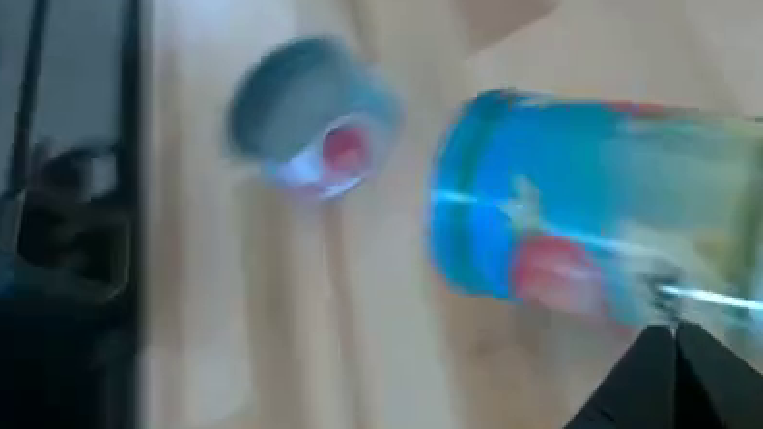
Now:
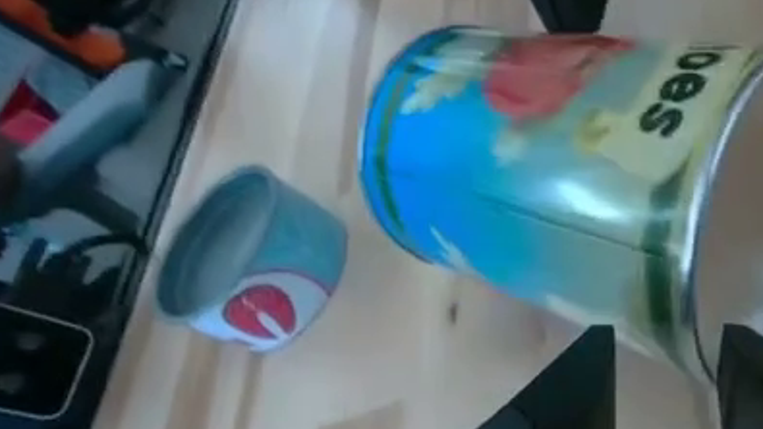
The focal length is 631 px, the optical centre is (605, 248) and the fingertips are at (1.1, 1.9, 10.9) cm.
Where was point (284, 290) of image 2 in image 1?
[365, 124]
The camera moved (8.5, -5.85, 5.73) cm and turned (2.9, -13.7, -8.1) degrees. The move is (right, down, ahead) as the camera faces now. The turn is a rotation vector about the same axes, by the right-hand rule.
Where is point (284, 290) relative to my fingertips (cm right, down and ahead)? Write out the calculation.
Match in image 1: (365, 124)
Lens distortion: small
Corrected for the turn = (365, 124) rotated by (-2.9, 13.7, 8.1) degrees = (543, 143)
Shift in x = 543 - 284 = 259 px
Pixels from centre = 543 - 605 = -62 px
Depth = (focal length · move right - pixels from centre · move ahead) / shift = (631 · 8.5 - (-62) · 5.73) / 259 = (5363.5 - (-355.26)) / 259 = 5718.76 / 259 = 22.1 cm
Right of the camera = (x - centre x) · depth / focal length = (284 - 605) · 22.1 / 631 = -11.2 cm
Down from the camera = (y - centre y) · depth / focal length = (290 - 248) · 22.1 / 631 = 1.5 cm
Offset = (right, down, depth) - fingertips = (-11.2, 1.5, 22.1) - (1.1, 1.9, 10.9) = (-12.3, -0.4, 11.2) cm
Would closing now pinch that exact spot? no
